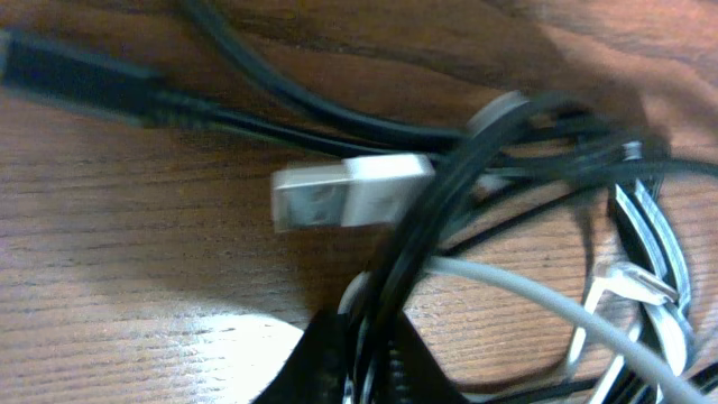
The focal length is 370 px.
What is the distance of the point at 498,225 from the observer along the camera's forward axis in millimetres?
98

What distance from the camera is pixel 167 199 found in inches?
3.01

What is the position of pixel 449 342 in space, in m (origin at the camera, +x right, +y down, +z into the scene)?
(0.027, 0.044, 0.114)

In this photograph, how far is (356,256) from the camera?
9.2cm

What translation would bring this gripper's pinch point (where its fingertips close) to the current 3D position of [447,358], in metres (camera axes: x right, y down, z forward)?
(0.028, 0.016, 0.021)

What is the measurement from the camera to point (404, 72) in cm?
7.6

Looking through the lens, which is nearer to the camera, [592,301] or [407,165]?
[407,165]

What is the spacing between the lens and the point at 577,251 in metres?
0.109

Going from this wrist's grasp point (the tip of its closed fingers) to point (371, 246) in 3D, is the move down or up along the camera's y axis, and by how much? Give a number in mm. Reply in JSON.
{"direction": "up", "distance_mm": 23}

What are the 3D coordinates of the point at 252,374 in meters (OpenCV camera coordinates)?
(-0.030, 0.048, 0.101)

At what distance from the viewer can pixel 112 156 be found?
0.232 ft

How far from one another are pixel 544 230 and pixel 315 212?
6.6 cm

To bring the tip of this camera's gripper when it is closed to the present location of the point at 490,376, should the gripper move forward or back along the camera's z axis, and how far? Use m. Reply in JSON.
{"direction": "forward", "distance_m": 0.030}

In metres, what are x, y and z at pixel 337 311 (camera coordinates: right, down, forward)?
(-0.007, 0.029, 0.098)

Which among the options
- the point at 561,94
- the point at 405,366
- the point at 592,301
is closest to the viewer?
the point at 405,366

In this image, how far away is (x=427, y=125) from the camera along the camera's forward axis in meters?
0.082

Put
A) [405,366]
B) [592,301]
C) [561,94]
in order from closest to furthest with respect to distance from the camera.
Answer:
[405,366], [561,94], [592,301]

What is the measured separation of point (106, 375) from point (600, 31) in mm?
145

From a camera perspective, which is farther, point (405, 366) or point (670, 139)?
point (670, 139)

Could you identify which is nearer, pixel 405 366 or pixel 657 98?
pixel 405 366

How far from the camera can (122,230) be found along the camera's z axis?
3.03 inches

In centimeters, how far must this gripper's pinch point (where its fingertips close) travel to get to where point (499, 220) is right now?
4.8

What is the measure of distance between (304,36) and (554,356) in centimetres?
13.2

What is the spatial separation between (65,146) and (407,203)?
0.069m

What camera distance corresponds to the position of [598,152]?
0.307 feet

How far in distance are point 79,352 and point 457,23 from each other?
115 millimetres

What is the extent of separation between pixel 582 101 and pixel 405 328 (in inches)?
2.73
